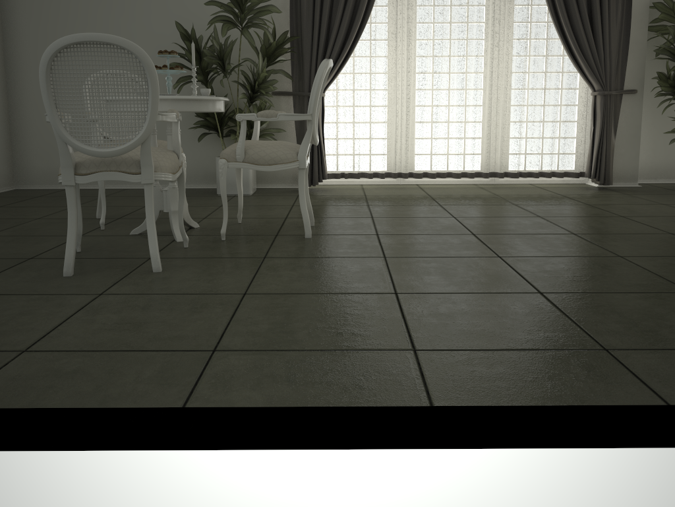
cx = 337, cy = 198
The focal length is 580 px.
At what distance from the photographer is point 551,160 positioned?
582cm

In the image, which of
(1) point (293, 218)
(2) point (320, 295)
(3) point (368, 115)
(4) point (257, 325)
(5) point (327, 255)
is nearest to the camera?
(4) point (257, 325)

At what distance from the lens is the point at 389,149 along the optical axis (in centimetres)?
592

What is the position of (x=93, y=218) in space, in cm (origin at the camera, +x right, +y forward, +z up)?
(-176, 419, -14)

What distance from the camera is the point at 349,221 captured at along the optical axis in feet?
13.2

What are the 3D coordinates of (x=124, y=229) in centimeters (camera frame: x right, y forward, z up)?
(-137, 376, -20)

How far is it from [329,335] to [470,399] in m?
0.57

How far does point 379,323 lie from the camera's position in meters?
2.01

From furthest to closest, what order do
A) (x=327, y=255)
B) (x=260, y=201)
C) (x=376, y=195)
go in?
1. (x=376, y=195)
2. (x=260, y=201)
3. (x=327, y=255)

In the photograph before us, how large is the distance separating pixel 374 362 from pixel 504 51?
15.5ft

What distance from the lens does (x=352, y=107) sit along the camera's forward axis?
5822mm

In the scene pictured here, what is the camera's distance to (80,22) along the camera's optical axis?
227 inches

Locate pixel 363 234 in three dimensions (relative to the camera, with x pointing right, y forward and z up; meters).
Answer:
(0.16, 3.57, -0.22)

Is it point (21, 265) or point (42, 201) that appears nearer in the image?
point (21, 265)

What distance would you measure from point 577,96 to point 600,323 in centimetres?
431

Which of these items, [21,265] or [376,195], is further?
[376,195]

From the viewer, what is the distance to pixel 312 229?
147 inches

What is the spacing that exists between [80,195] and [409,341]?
4511mm

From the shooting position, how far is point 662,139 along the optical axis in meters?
6.19

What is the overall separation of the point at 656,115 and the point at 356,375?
5798 mm

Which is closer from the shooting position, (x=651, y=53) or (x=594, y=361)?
(x=594, y=361)

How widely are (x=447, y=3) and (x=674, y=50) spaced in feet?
6.95

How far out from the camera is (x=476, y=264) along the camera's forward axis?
9.26 ft
